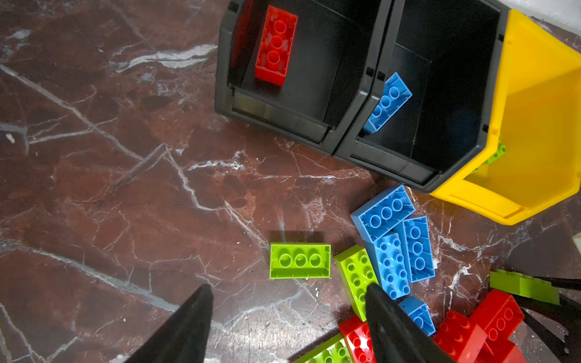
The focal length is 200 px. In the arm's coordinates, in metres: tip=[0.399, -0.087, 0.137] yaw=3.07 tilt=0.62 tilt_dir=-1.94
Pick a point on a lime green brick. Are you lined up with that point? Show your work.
Lime green brick: at (352, 261)
Going straight down, the gripper lands at: (264, 246)
Offset right in the image ≈ 0.090 m
Offset up in the image ≈ -0.015 m
Image right, in the arm's axes = (cos(yaw), sin(yaw)) = (cos(3.07), sin(3.07)) = (-0.997, 0.072)
Image up, in the arm's axes = (-sin(yaw), cos(yaw)) = (-0.072, -0.997)
Move = offset right * image right + offset up * image up = 0.090 * (-0.997, 0.072) + (-0.015) * (-0.072, -0.997) = (-0.089, 0.021) m
Goal = tip + move = (0.399, -0.087) + (-0.089, 0.021) = (0.310, -0.066) m
Distance to move = sqrt((-0.089)^2 + 0.021^2) = 0.091 m
Lined up (within 0.02 m)? 0.091 >= 0.02, so no
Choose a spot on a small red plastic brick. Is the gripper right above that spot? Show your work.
Small red plastic brick: at (273, 57)
Going straight down, the gripper lands at: (264, 246)
Offset right in the image ≈ 0.003 m
Offset up in the image ≈ 0.182 m
Image right, in the arm's axes = (cos(yaw), sin(yaw)) = (cos(3.07), sin(3.07)) = (-0.997, 0.072)
Image up, in the arm's axes = (-sin(yaw), cos(yaw)) = (-0.072, -0.997)
Move = offset right * image right + offset up * image up = 0.003 * (-0.997, 0.072) + 0.182 * (-0.072, -0.997) = (-0.016, -0.181) m
Goal = tip + move = (0.399, -0.087) + (-0.016, -0.181) = (0.383, -0.268) m
Distance to move = sqrt((-0.016)^2 + (-0.181)^2) = 0.182 m
Lined up (within 0.02 m)? 0.182 >= 0.02, so no
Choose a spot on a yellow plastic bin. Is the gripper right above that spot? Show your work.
Yellow plastic bin: at (515, 187)
Going straight down, the gripper lands at: (264, 246)
Offset right in the image ≈ 0.292 m
Offset up in the image ≈ 0.061 m
Image right, in the arm's axes = (cos(yaw), sin(yaw)) = (cos(3.07), sin(3.07)) = (-0.997, 0.072)
Image up, in the arm's axes = (-sin(yaw), cos(yaw)) = (-0.072, -0.997)
Move = offset right * image right + offset up * image up = 0.292 * (-0.997, 0.072) + 0.061 * (-0.072, -0.997) = (-0.296, -0.040) m
Goal = tip + move = (0.399, -0.087) + (-0.296, -0.040) = (0.103, -0.127) m
Distance to move = sqrt((-0.296)^2 + (-0.040)^2) = 0.299 m
Lined up (within 0.02 m)? 0.299 >= 0.02, so no
